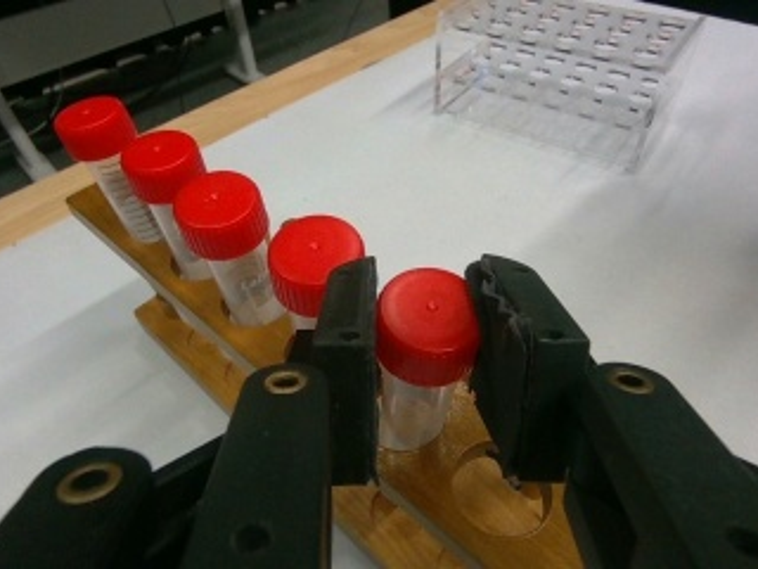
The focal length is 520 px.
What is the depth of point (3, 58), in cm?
134.6
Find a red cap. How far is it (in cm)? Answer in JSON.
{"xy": [429, 328], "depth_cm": 8.2}
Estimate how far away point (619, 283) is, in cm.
27.3
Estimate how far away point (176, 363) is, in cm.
25.4
